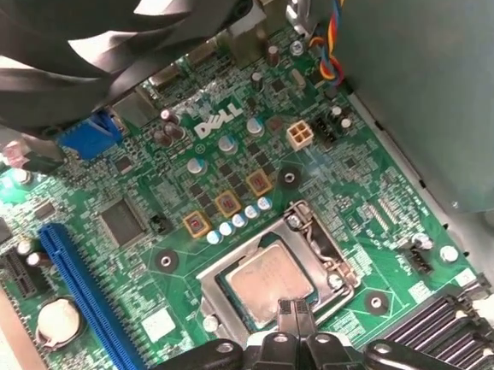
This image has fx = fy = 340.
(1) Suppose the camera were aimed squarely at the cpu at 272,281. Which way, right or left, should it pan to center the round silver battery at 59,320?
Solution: left
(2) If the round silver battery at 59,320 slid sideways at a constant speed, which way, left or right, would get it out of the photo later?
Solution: right
